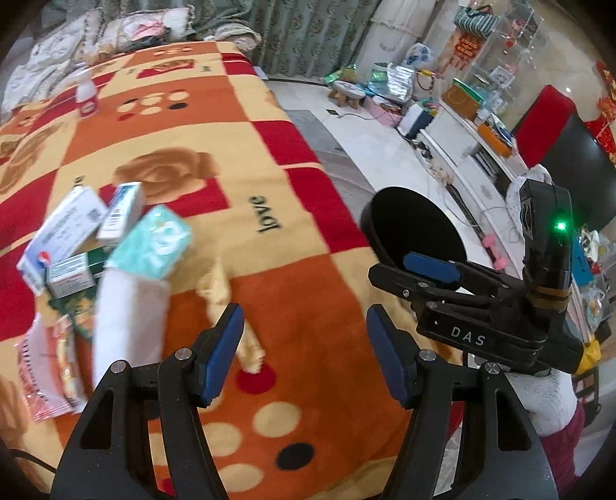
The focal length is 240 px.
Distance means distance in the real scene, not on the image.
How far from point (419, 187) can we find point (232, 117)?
4.182ft

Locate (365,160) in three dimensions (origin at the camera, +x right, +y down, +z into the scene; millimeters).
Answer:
(347, -521, 1260)

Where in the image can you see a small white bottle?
(86, 98)

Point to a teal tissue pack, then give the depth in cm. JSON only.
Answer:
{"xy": [154, 242], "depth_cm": 17.1}

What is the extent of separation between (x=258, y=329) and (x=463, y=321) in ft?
0.507

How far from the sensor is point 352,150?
4.187 ft

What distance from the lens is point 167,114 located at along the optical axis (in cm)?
30.8

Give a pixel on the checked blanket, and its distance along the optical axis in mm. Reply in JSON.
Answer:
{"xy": [308, 292], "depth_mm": 221}

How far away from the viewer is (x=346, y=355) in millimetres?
196

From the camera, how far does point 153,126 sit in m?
0.284

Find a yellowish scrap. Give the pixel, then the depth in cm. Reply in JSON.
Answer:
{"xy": [219, 288], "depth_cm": 18.6}

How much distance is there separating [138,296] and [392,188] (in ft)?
1.241

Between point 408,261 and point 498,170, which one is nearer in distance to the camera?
point 408,261

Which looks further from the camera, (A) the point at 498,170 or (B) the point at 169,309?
(A) the point at 498,170

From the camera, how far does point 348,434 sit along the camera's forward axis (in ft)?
0.514

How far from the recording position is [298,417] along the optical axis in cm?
15.8

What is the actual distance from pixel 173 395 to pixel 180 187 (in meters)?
0.246

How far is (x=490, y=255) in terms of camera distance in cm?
120.6

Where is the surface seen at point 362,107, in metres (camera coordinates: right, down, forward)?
(0.488, -1.220, 1.708)

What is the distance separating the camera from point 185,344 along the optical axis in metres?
0.166

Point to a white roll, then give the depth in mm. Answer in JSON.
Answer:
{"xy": [131, 311], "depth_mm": 102}

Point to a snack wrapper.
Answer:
[50, 364]

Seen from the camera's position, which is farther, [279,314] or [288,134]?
[288,134]
